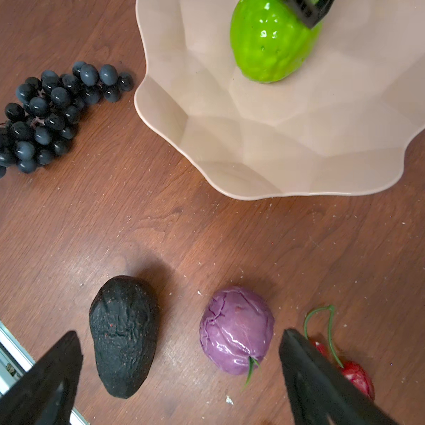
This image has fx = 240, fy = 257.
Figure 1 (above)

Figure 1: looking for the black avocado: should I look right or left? left
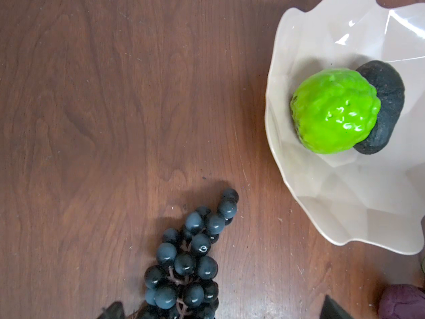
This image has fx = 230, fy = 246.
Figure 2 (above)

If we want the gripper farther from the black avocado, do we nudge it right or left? left
